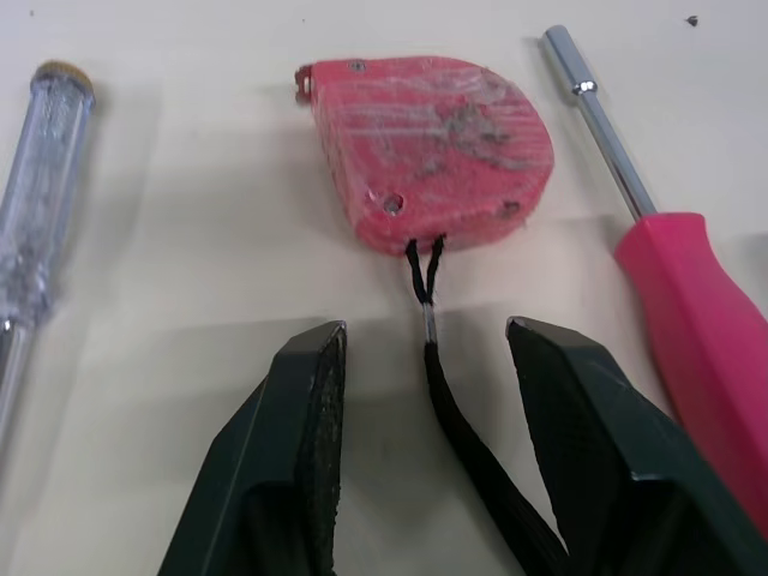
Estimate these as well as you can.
the red tape measure near (x=432, y=150) width (real) - 5.8cm.
range to the red tape measure near (x=432, y=150) - 11.6cm.
